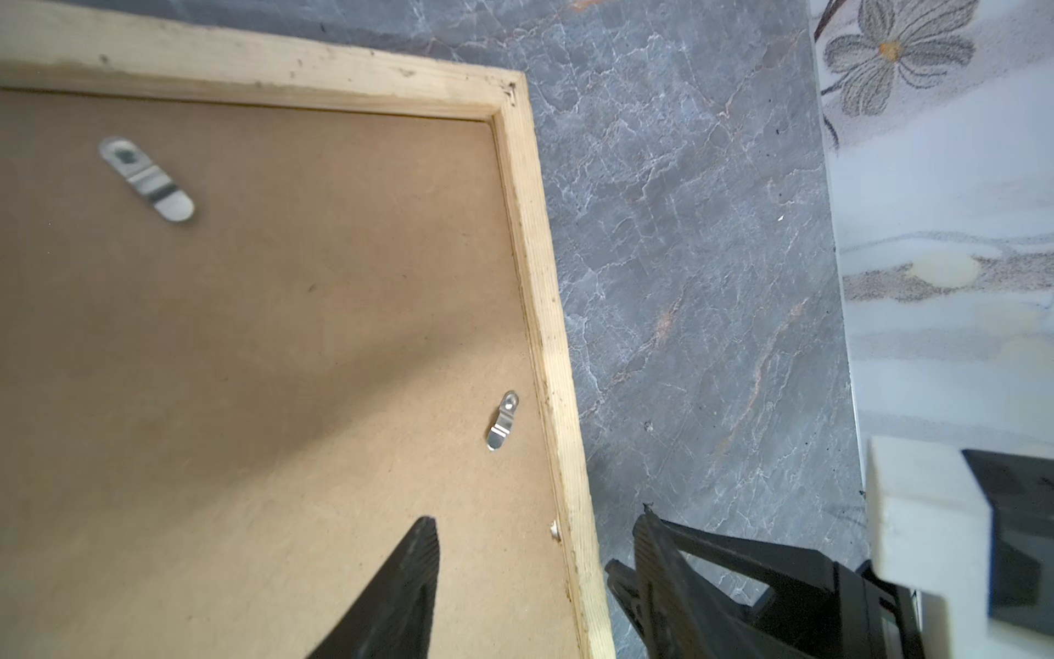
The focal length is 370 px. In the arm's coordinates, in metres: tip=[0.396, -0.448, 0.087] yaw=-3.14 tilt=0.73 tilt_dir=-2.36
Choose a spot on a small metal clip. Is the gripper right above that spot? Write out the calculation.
Small metal clip: at (503, 426)
Spot straight below the gripper: (453, 467)
Offset right in the image ≈ 0.021 m
Offset up in the image ≈ 0.012 m
Image right, in the arm's axes = (cos(yaw), sin(yaw)) = (cos(-3.14), sin(-3.14)) = (-1.000, -0.002)
Image up, in the arm's axes = (-sin(yaw), cos(yaw)) = (0.002, -1.000)
Move = offset right * image right + offset up * image up = 0.021 * (-1.000, -0.002) + 0.012 * (0.002, -1.000) = (-0.021, -0.012) m
Goal = tip + move = (0.396, -0.448) + (-0.021, -0.012) = (0.375, -0.460) m
Distance to move = sqrt((-0.021)^2 + (-0.012)^2) = 0.024 m
Lined up (within 0.02 m)? 0.024 >= 0.02, so no
